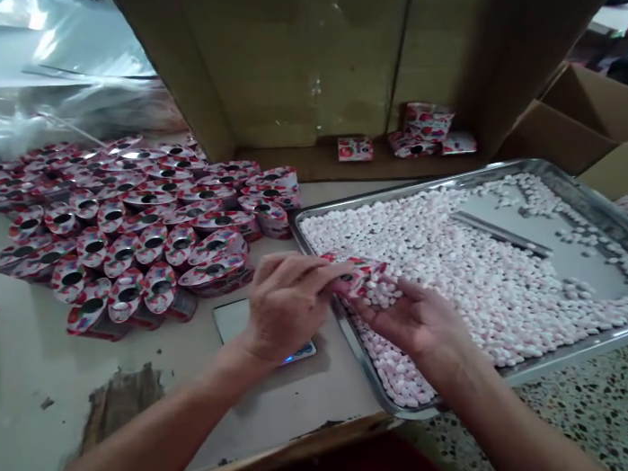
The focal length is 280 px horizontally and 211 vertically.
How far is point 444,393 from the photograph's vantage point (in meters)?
0.22

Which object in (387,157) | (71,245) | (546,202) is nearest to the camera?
(71,245)

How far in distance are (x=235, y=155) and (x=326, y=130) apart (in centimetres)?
20.3

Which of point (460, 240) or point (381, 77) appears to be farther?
point (381, 77)

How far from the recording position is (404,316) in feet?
0.98

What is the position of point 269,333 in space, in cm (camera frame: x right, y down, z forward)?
(-4.1, 12.1, 25.2)

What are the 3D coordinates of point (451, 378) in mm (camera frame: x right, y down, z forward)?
(122, 169, 221)

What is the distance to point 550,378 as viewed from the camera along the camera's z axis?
90.9 cm

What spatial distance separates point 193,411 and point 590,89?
109.4cm

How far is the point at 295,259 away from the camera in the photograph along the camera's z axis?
0.26 meters

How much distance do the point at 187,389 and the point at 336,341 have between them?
181 mm

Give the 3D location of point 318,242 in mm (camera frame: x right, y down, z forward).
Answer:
(8, 16, 452)

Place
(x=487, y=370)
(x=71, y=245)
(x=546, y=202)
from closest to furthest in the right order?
(x=487, y=370) → (x=71, y=245) → (x=546, y=202)

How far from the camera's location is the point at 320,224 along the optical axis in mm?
474

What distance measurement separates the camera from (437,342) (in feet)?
0.79

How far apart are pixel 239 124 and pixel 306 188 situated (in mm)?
221

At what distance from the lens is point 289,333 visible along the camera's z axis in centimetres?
25.2

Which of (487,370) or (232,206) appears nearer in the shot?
(487,370)

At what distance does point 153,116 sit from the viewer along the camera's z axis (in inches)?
26.64

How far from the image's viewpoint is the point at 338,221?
0.47m

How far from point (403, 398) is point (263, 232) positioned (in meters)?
0.36

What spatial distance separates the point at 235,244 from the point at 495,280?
1.264 ft
